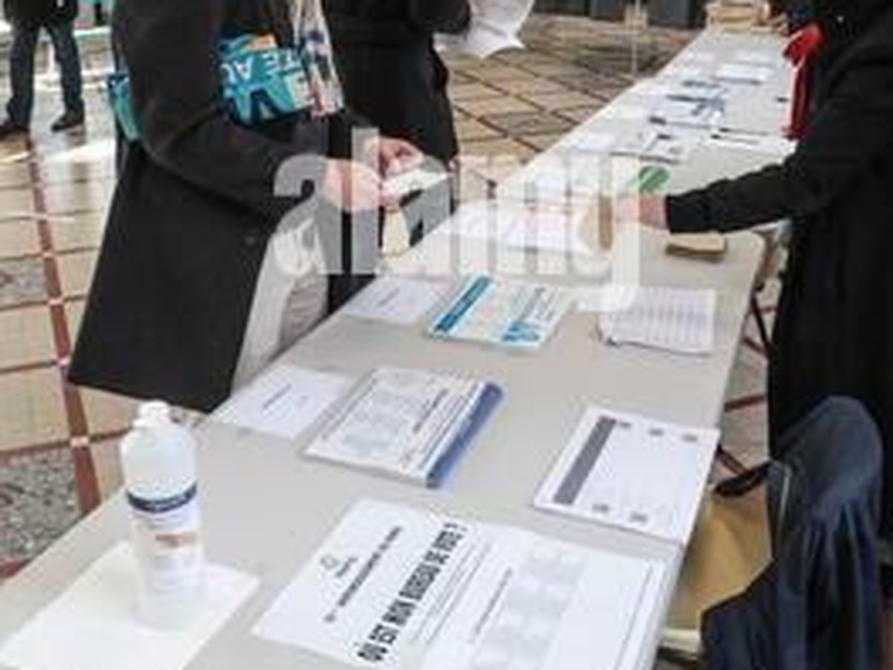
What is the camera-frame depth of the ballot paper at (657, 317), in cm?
172.6
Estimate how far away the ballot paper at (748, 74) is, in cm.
384.0
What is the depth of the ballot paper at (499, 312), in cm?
173.3
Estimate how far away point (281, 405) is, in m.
1.45
